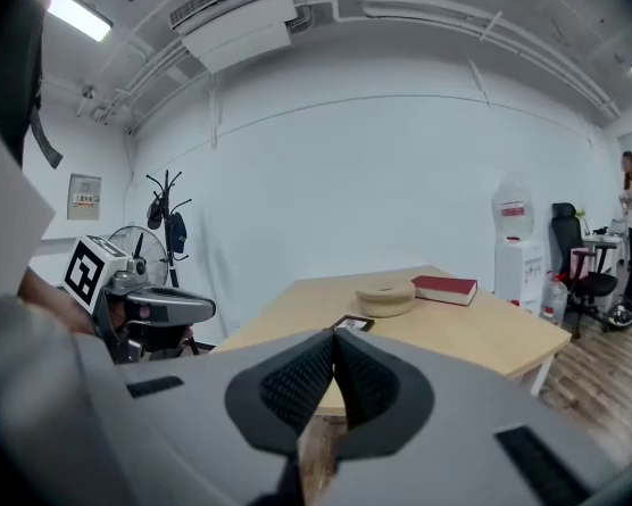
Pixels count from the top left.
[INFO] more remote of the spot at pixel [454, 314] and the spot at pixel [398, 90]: the spot at pixel [398, 90]
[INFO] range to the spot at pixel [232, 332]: 1546 millimetres
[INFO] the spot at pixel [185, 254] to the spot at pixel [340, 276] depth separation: 361 millimetres
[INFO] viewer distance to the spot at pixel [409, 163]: 1060 millimetres
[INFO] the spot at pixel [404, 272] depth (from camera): 1053 millimetres
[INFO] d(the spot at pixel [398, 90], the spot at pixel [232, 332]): 2669 millimetres
